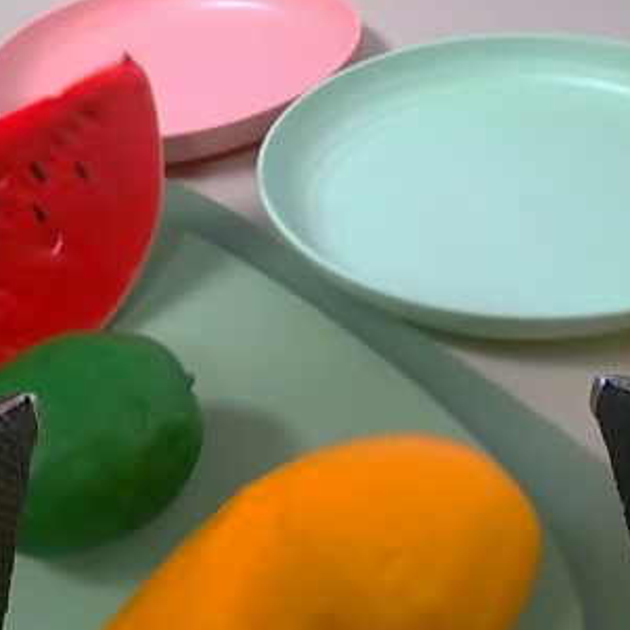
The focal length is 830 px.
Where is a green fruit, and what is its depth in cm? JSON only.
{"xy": [122, 430], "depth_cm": 20.0}
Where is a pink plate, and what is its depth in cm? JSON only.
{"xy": [266, 59], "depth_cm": 42.7}
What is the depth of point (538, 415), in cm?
23.5
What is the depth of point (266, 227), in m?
0.32
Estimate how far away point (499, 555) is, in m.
0.16
